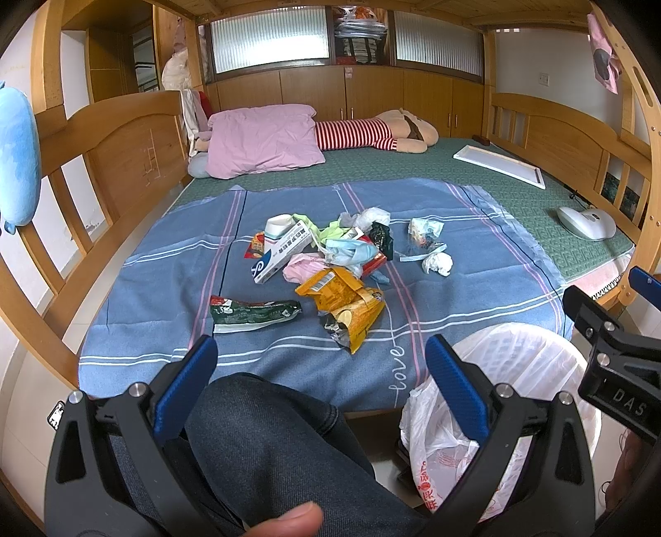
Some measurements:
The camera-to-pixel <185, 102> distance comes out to 36.3 inches.
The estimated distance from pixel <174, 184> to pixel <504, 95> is 80.0 inches.
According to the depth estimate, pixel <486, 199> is 26.4 inches from the camera.
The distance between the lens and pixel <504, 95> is 42.1 inches.
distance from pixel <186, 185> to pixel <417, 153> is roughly 43.4 inches
